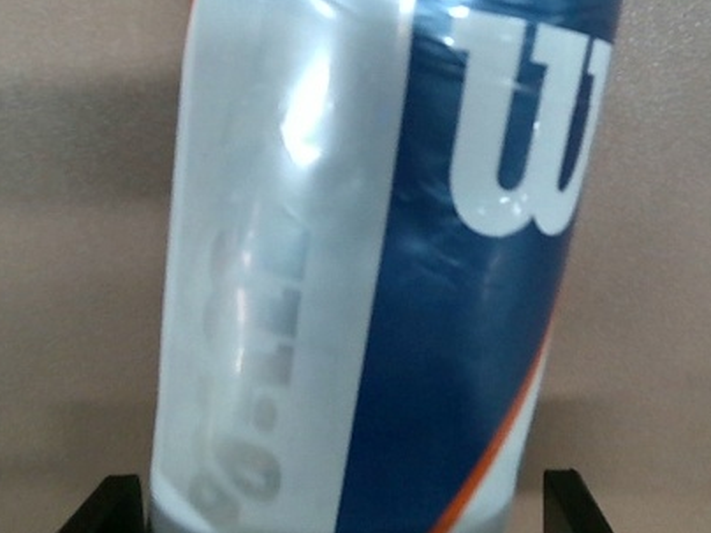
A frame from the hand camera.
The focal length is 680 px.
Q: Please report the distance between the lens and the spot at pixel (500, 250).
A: Roughly 10.4 cm.
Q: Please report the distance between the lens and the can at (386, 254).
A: Roughly 10.1 cm.
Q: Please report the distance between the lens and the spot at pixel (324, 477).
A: Roughly 11.1 cm.
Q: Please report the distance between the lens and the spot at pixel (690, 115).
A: Roughly 15.5 cm.
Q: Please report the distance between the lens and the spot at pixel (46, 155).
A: Roughly 17.1 cm.
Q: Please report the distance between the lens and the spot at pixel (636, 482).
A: Roughly 18.2 cm.
